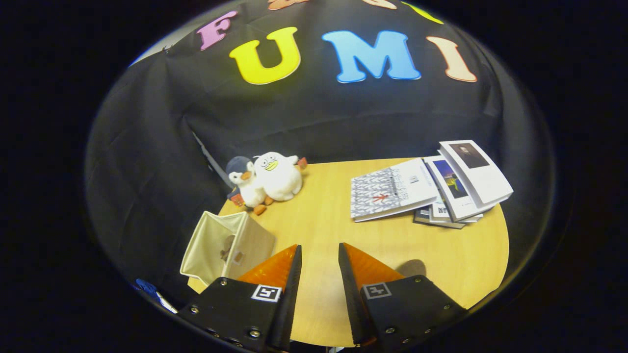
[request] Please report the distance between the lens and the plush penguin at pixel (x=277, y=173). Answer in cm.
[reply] 53.0 cm
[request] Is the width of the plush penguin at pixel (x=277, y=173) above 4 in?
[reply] yes
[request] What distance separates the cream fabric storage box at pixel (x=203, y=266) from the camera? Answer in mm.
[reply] 322 mm
